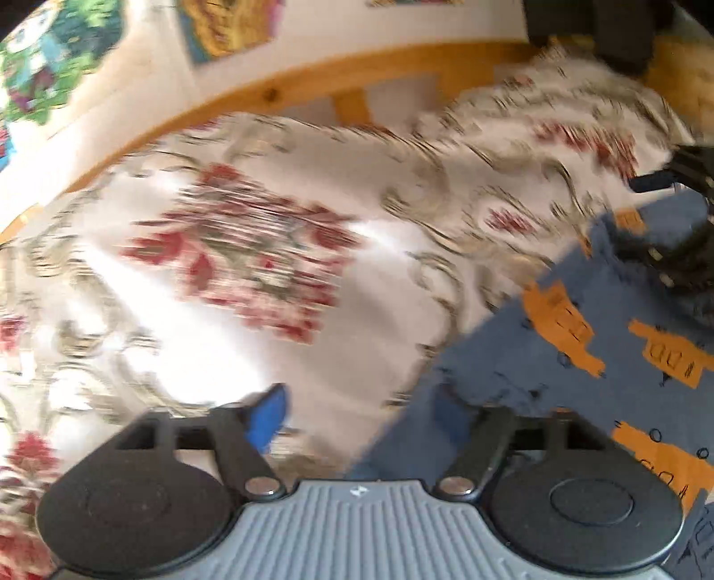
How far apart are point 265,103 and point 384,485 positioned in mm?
442

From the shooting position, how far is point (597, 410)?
156mm

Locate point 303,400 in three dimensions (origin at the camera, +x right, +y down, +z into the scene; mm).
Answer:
(-30, 47, 167)

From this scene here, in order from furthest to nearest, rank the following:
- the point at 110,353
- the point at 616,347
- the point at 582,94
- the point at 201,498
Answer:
the point at 582,94
the point at 616,347
the point at 110,353
the point at 201,498

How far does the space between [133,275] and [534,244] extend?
0.885 feet

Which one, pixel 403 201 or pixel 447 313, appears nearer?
pixel 447 313

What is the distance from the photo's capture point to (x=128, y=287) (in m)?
0.162

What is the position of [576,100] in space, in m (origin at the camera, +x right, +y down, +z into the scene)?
(0.298, -0.290, 0.317)

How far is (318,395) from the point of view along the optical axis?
0.563 ft

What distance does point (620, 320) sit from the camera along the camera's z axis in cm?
19.4

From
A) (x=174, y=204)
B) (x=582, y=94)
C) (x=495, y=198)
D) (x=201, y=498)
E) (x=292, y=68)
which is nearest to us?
(x=201, y=498)

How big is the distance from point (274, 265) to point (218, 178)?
0.420 feet

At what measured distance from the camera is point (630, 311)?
0.641 feet

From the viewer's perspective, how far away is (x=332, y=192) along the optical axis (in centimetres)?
25.8

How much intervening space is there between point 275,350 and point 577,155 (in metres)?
0.313

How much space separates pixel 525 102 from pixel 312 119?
11.91 inches

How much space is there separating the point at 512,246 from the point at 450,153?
0.095 meters

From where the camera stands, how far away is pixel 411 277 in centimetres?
19.6

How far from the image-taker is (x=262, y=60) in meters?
0.366

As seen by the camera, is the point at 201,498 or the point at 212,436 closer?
the point at 201,498

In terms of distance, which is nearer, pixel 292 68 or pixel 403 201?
pixel 403 201

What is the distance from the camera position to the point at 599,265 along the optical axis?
0.222m

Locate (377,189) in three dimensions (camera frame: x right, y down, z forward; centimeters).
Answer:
(1.4, -9.8, 25.8)
